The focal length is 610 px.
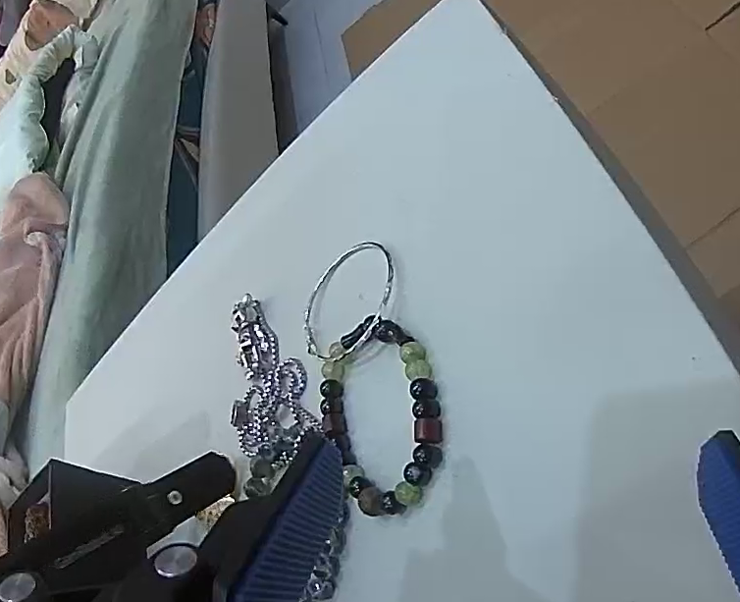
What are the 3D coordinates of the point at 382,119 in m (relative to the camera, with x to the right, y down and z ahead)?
(0.004, -0.084, 0.274)

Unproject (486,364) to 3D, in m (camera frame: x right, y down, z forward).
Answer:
(0.036, 0.020, 0.187)

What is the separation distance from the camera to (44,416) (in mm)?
524

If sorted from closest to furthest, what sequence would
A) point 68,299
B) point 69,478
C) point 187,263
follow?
point 69,478 → point 187,263 → point 68,299

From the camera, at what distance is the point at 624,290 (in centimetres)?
15.8

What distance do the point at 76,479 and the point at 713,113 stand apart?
2.391 ft

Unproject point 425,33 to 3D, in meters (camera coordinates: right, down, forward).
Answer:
(0.023, -0.130, 0.276)

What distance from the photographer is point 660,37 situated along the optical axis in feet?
2.307

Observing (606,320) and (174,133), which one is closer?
(606,320)

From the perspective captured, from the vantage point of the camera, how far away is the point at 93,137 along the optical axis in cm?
76.6

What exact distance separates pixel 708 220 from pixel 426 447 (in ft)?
1.769

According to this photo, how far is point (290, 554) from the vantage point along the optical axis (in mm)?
90

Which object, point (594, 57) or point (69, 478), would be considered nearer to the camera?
point (69, 478)

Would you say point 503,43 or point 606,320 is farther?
point 503,43

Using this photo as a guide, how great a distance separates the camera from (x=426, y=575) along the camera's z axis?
0.177 meters

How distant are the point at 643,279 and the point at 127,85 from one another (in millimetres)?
881

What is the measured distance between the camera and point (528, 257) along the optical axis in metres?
0.187

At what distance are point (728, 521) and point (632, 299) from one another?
82mm

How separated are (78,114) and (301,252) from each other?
2.714 ft

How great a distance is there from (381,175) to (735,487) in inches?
8.00

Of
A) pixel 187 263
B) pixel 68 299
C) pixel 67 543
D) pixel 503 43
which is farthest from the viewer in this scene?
pixel 68 299

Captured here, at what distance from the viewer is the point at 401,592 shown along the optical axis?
18.2 centimetres

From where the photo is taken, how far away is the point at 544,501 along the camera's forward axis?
0.512 feet
